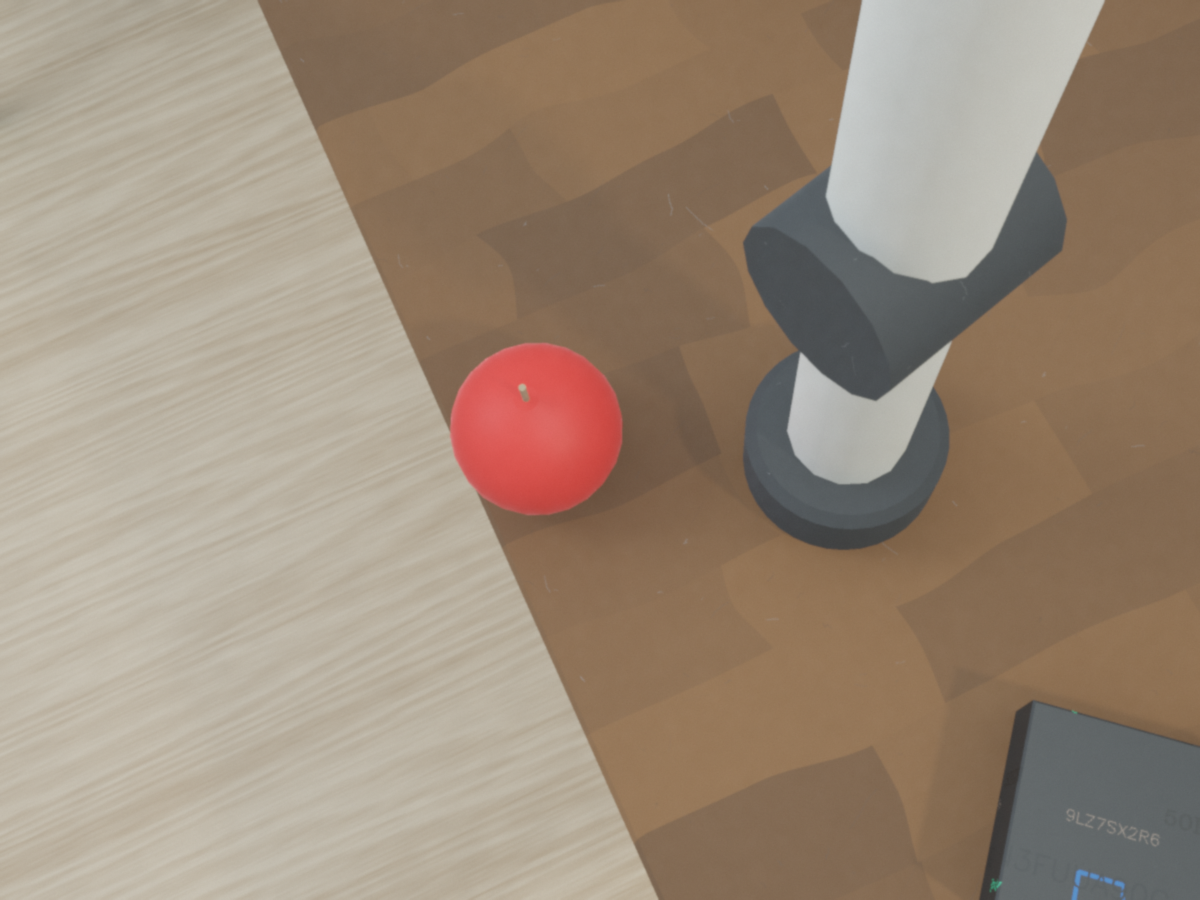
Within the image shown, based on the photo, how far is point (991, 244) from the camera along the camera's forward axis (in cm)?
30.4

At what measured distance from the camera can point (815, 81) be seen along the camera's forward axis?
0.545 m

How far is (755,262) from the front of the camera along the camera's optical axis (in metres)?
0.335

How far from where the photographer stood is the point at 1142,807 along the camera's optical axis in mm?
408

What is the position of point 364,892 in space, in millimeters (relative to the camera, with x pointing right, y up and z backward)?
(-201, -378, -1082)

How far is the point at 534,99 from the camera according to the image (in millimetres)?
553

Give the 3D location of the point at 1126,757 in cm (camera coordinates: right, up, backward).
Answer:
(17.2, -10.1, -41.4)

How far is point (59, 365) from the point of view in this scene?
1.282m

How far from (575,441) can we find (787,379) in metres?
0.082

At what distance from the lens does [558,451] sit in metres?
0.439

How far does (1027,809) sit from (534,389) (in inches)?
8.44

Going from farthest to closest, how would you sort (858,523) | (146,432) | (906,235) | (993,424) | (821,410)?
(146,432)
(993,424)
(858,523)
(821,410)
(906,235)

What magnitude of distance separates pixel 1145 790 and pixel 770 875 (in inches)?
4.96

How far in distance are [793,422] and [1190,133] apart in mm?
231

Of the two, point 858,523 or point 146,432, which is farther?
point 146,432

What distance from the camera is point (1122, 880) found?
1.317 feet

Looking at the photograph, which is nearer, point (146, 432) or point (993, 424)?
point (993, 424)

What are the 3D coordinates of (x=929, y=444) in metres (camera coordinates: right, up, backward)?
(0.117, 0.002, -0.448)

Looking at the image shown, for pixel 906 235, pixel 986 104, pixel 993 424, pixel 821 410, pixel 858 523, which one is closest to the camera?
pixel 986 104

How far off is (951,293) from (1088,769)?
193 mm

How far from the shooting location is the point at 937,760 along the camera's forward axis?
444 millimetres

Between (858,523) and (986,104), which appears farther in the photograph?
(858,523)

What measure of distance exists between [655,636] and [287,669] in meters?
0.763
